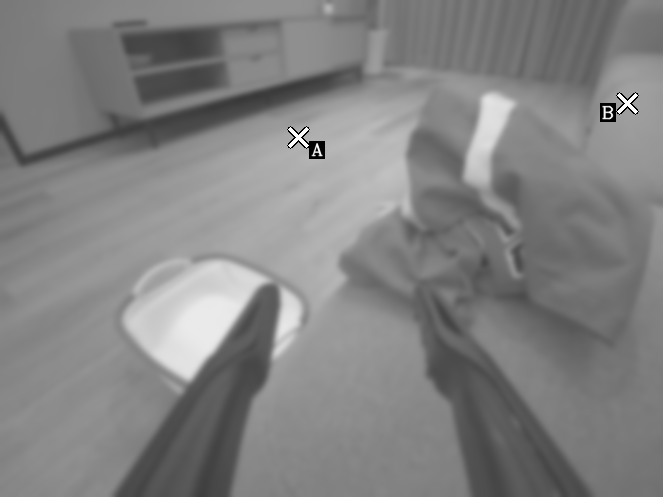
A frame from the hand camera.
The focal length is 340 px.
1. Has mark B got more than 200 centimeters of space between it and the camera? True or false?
false
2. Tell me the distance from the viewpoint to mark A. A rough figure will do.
176 centimeters
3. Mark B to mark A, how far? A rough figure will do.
133 centimeters
